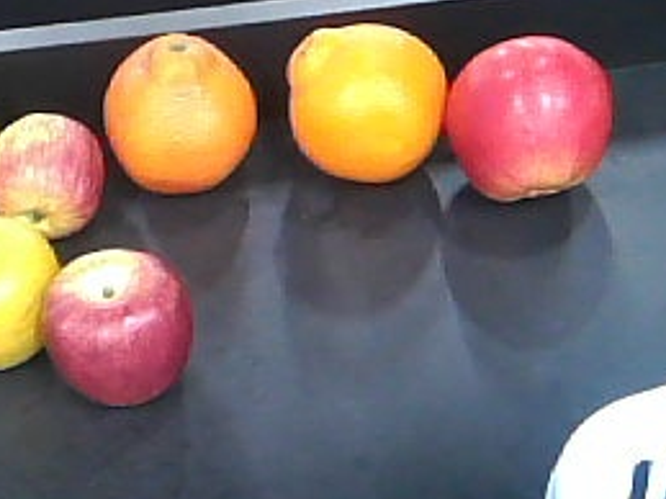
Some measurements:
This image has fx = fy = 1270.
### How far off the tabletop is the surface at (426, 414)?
0.0 centimeters

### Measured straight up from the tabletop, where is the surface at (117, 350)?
5.0 centimeters

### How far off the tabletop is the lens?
50.4 centimeters

